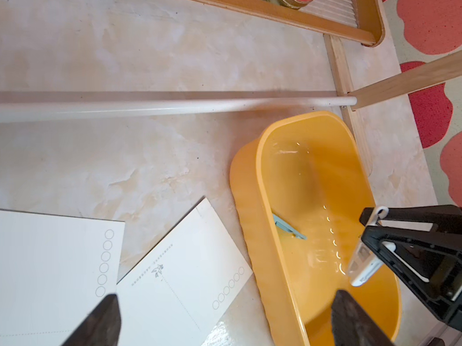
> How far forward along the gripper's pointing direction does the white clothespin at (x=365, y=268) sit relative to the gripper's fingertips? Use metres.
approximately 0.112 metres
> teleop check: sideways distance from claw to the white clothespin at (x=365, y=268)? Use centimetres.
11.9 centimetres to the right
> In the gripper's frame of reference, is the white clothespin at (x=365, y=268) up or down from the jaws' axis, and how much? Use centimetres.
11.4 centimetres down
